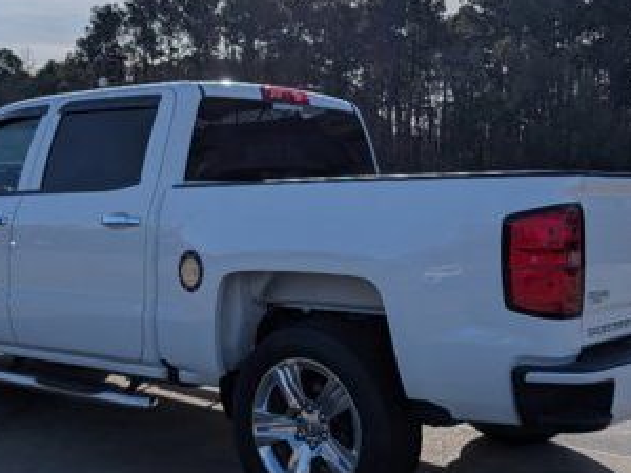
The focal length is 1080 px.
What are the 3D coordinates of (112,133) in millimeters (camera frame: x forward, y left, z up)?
(5861, 1108, 562)

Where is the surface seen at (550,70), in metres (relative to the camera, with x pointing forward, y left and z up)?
(70.09, -15.10, 10.73)

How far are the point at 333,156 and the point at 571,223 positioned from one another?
8.31 feet

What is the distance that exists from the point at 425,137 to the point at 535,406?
64.0 metres

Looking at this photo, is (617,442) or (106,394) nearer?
(106,394)

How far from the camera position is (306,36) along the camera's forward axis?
7574 centimetres

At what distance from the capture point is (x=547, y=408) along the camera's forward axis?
407 cm

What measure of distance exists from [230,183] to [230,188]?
7 centimetres

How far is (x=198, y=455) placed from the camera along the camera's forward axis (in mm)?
5831

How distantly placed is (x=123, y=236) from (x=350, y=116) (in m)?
1.88

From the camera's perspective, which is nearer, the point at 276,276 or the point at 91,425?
the point at 276,276

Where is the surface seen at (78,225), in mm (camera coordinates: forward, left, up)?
(5645, 1240, 55)

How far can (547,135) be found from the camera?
63.5 m

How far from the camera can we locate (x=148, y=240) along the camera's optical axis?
17.5ft

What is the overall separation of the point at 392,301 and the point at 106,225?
1.78m

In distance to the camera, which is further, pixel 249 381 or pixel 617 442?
pixel 617 442

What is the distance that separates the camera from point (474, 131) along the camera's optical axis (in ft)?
216

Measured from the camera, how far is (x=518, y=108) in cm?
6783

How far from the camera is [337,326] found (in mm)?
4783

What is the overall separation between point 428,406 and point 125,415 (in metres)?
2.79

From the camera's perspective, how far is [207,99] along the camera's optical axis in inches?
224
